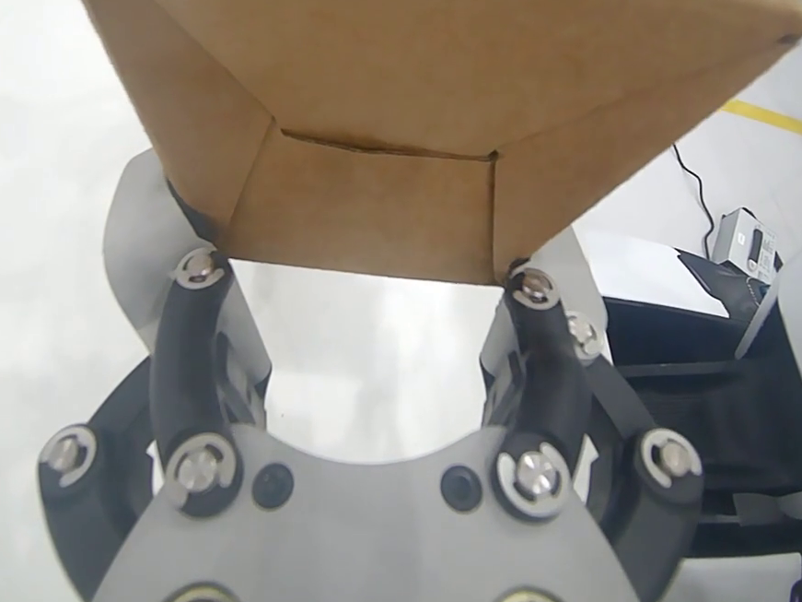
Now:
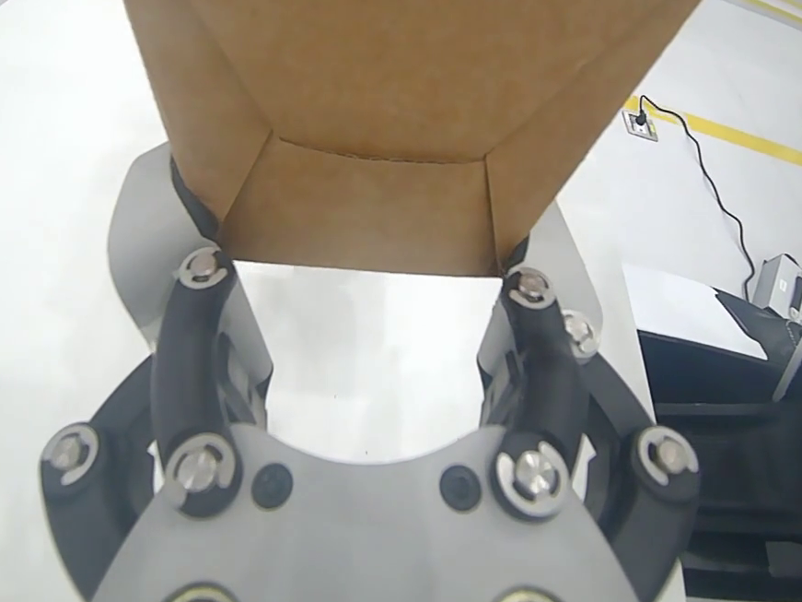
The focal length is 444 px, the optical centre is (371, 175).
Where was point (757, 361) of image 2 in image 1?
[719, 319]
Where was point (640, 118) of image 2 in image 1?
hidden
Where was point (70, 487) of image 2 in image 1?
on the gripper
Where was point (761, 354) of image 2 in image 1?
[723, 312]
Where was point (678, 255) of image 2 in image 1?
[641, 214]
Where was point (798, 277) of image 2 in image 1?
[756, 229]
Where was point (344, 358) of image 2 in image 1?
[295, 372]
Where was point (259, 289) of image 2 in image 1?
hidden
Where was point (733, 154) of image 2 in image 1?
hidden
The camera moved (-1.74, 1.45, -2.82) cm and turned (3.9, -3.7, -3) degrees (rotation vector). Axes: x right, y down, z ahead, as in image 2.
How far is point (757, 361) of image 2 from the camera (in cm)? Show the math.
In image 1: (719, 319)
Lens distortion: too large to triangulate
Estimated depth ≈ 61.4 cm
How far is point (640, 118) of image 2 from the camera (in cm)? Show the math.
In image 1: hidden, so can't triangulate
Estimated depth ≈ 161.7 cm
